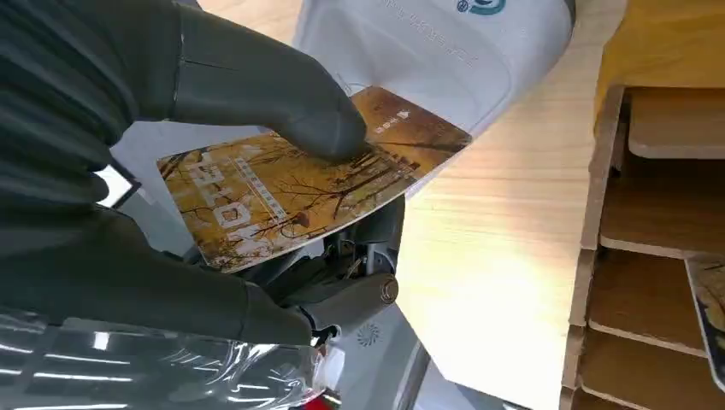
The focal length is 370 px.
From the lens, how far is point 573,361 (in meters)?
0.11

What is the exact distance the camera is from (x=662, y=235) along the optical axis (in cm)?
8.7

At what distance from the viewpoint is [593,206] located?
0.09 meters

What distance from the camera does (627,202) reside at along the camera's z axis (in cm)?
9.7

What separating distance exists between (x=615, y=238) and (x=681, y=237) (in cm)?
1.4

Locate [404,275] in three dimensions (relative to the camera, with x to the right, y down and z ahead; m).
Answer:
(0.034, 0.056, 0.303)

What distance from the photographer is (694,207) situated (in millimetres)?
92

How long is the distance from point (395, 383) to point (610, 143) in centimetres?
146.3

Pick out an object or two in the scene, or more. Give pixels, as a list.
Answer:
- brown card [309,175]
- white sensor [436,51]

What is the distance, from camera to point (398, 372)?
1.39 m

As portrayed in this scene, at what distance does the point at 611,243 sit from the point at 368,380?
1356 mm

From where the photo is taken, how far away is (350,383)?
1.32 meters

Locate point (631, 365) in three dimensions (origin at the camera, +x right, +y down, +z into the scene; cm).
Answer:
(8.2, 4.8, 11.1)

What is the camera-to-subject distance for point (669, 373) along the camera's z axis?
0.11 m
